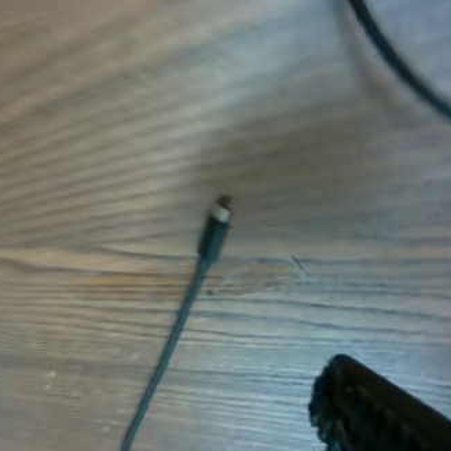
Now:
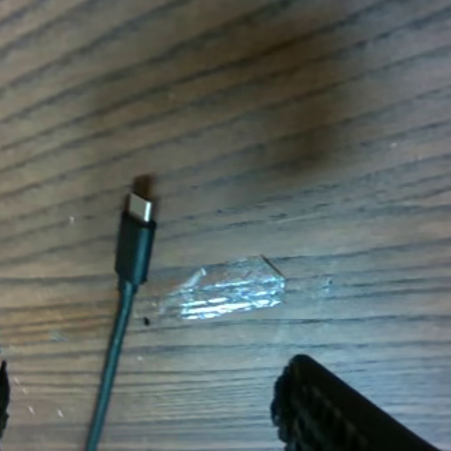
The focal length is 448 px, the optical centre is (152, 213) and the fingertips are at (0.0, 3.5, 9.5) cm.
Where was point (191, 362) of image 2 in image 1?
[235, 326]
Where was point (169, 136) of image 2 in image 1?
[245, 173]
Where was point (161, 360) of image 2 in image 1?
[215, 323]
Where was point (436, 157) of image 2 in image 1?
[405, 206]
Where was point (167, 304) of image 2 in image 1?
[225, 282]
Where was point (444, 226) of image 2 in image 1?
[408, 250]
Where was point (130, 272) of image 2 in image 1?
[206, 254]
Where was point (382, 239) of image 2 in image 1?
[369, 255]
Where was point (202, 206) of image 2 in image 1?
[258, 219]
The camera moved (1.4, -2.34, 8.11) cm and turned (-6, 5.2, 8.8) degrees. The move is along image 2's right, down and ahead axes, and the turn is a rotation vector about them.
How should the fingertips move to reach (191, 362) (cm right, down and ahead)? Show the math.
In image 1: (235, 326)
Lens distortion: small
Without the rotation = (235, 326) rotated by (6, -5.2, -8.8) degrees = (205, 266)
Disparity in y = 266 − 362 = -96 px
Pixels from centre = 266 − 213 = 53 px
Depth = (focal length × move down − pixels from centre × move ahead) / disparity = (448 × (-2.34) − 53 × 8.11) / (-96) = (-1048.32 − 429.83) / (-96) = -1478.15 / (-96) = 15.4 cm
Right of the camera = (x − centre x) × depth / focal length = (191 − 152) × 15.4 / 448 = 1.3 cm
Down from the camera = (y − centre y) × depth / focal length = (362 − 213) × 15.4 / 448 = 5.1 cm
Offset = (right, down, depth) − fingertips = (1.3, 5.1, 15.4) − (0.0, 3.5, 9.5) = (1.3, 1.6, 5.9) cm
Is that point where the fingertips would close? no
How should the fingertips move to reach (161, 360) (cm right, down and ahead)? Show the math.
In image 1: (215, 323)
Lens distortion: small
Without the rotation = (215, 323) rotated by (6, -5.2, -8.8) degrees = (185, 266)
Disparity in y = 266 − 360 = -94 px
Pixels from centre = 266 − 213 = 53 px
Depth = (focal length × move down − pixels from centre × move ahead) / disparity = (448 × (-2.34) − 53 × 8.11) / (-94) = (-1048.32 − 429.83) / (-94) = -1478.15 / (-94) = 15.7 cm
Right of the camera = (x − centre x) × depth / focal length = (161 − 152) × 15.7 / 448 = 0.3 cm
Down from the camera = (y − centre y) × depth / focal length = (360 − 213) × 15.7 / 448 = 5.2 cm
Offset = (right, down, depth) − fingertips = (0.3, 5.2, 15.7) − (0.0, 3.5, 9.5) = (0.3, 1.7, 6.2) cm
Is that point where the fingertips would close? no
